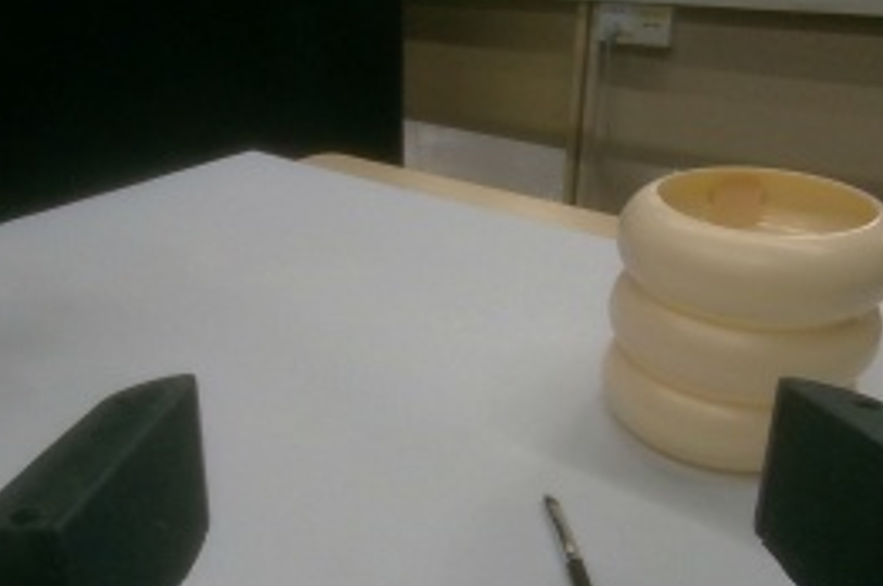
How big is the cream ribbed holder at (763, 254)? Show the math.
Actual span ≈ 12.9 cm
Edges: (737, 468), (772, 170)
Span in the image = √((772 - 737)² + (468 - 170)²) = 300 px
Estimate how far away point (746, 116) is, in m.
1.709
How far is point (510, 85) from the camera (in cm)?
205.0
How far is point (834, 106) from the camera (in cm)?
158.3
